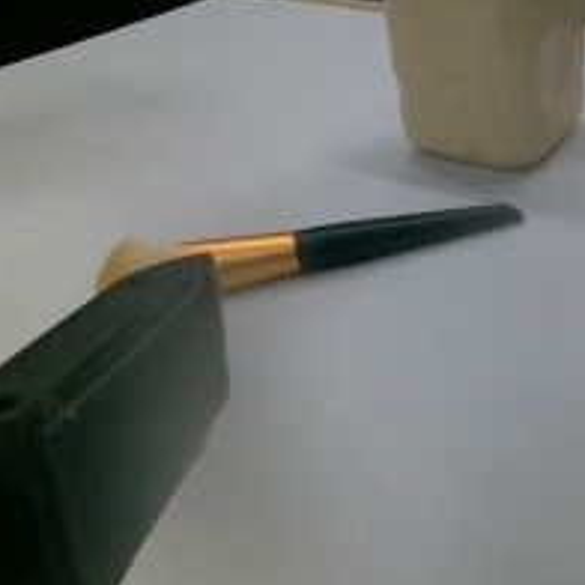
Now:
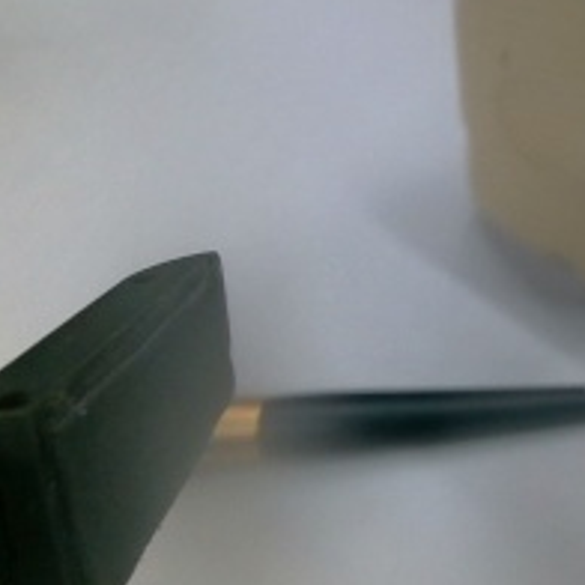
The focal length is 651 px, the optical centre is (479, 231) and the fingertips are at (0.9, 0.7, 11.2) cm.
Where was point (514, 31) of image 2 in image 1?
out of view
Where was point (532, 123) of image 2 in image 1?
[441, 49]
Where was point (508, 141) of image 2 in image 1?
[428, 70]
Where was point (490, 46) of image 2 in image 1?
[410, 6]
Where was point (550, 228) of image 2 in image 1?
[462, 128]
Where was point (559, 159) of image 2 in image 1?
[460, 67]
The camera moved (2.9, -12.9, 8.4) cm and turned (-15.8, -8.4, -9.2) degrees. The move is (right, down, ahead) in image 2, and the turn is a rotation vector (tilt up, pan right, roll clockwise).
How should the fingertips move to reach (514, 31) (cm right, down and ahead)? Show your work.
Same point in image 1: out of view, so can't triangulate
Estimated depth ≈ 16.1 cm
Right of the camera = (x - centre x) × depth / focal length = (514 - 479) × 16.1 / 651 = 0.9 cm
Down from the camera = (y - centre y) × depth / focal length = (31 - 231) × 16.1 / 651 = -4.9 cm
Offset = (right, down, depth) - fingertips = (0.9, -4.9, 16.1) - (0.9, 0.7, 11.2) = (0.0, -5.6, 4.9) cm
Would closing now pinch that exact spot? no
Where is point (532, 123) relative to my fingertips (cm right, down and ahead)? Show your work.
Same point in image 1: (441, 49)
Lens distortion: small
Without the rotation = (441, 49) rotated by (15.8, 8.4, 9.2) degrees = (588, -164)
Parallax in y = -164 - 123 = -287 px
Pixels from centre = -164 - 231 = -395 px
Depth = (focal length × move down - pixels from centre × move ahead) / parallax = (651 × (-12.9) - (-395) × 8.4) / (-287) = (-8397.9 - (-3318)) / (-287) = -5079.9 / (-287) = 17.7 cm
Right of the camera = (x - centre x) × depth / focal length = (532 - 479) × 17.7 / 651 = 1.4 cm
Down from the camera = (y - centre y) × depth / focal length = (123 - 231) × 17.7 / 651 = -2.9 cm
Offset = (right, down, depth) - fingertips = (1.4, -2.9, 17.7) - (0.9, 0.7, 11.2) = (0.5, -3.6, 6.5) cm
Would closing now pinch that exact spot? no
